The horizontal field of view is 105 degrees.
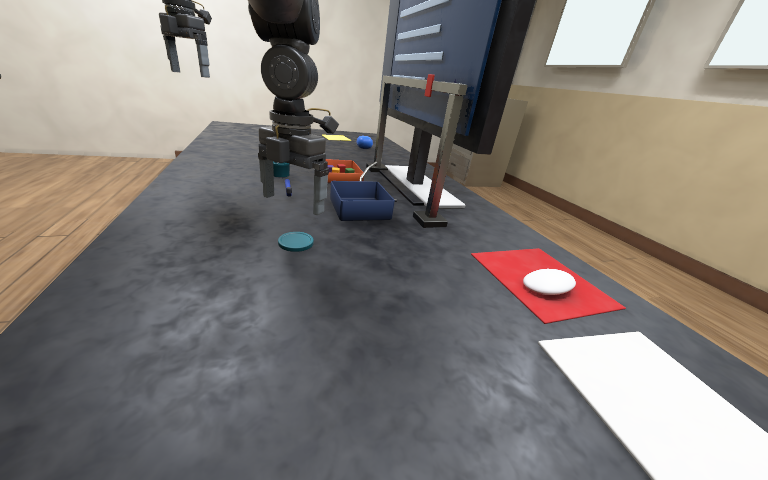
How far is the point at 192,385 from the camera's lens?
326 millimetres

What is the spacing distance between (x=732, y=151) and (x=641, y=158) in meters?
0.57

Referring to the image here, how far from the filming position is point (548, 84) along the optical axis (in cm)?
361.9

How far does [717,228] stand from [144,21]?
200.45 inches

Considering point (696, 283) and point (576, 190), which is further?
point (576, 190)

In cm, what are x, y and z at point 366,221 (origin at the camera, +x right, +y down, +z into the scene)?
(-4.4, -4.7, 75.3)

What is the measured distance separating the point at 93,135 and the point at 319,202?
3.87m

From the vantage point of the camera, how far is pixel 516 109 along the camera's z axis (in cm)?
348.6

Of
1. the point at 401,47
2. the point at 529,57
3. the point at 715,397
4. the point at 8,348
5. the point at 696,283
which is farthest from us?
the point at 529,57

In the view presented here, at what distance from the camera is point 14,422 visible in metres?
0.27

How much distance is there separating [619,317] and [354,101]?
144.27 inches

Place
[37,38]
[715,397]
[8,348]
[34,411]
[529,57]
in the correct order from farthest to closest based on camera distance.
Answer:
[529,57] → [37,38] → [715,397] → [8,348] → [34,411]

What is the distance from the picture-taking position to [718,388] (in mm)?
415

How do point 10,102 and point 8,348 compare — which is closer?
point 8,348

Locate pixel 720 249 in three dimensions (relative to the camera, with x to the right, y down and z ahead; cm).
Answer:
(251.3, 7.1, 222.0)

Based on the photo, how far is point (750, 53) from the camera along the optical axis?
199.1 centimetres

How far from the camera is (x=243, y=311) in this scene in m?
0.43

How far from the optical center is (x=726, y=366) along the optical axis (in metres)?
0.46

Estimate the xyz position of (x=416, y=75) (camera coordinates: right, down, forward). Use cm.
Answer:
(9.7, -48.9, 88.4)

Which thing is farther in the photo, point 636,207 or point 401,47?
point 636,207

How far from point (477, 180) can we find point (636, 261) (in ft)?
6.12

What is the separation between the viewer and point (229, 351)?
36.9cm

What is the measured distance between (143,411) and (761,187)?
10.930 ft
